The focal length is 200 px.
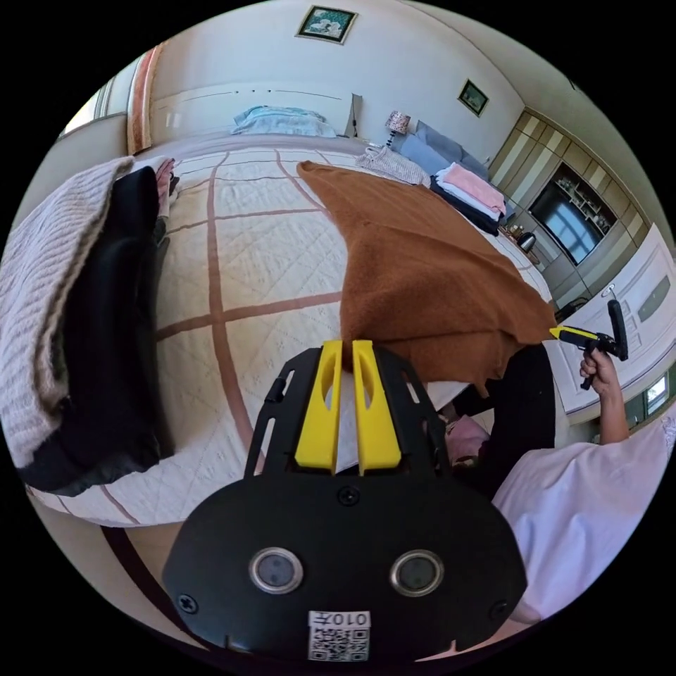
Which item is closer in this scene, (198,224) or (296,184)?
(198,224)

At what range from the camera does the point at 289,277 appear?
214 mm

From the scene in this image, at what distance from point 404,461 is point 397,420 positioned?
0.017m

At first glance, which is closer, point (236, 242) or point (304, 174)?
point (236, 242)

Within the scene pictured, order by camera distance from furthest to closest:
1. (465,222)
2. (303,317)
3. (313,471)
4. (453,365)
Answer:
(465,222)
(453,365)
(303,317)
(313,471)

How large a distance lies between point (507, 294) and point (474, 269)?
10.9 cm

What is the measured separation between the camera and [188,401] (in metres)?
0.134

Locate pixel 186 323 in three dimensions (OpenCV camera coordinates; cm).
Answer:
(-15.1, -2.1, 15.8)

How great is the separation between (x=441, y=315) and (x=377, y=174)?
0.714m

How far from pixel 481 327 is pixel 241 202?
18.38 inches

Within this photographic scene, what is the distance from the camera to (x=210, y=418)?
136 millimetres

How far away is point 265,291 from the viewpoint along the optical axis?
19.7cm

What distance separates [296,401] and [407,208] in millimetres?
521

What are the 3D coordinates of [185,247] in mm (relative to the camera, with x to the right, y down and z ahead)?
(-213, -134, 201)

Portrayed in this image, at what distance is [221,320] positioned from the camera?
16.9 centimetres

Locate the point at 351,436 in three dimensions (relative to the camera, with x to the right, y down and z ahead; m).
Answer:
(0.010, 0.087, 0.178)

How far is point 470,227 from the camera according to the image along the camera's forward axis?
1.642ft

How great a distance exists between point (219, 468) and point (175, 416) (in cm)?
5.8

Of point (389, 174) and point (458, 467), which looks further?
point (389, 174)

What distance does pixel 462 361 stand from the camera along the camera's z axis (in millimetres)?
246

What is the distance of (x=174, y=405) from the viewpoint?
0.129 meters

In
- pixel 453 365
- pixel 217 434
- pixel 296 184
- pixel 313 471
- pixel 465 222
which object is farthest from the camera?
pixel 465 222

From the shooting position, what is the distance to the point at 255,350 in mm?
168
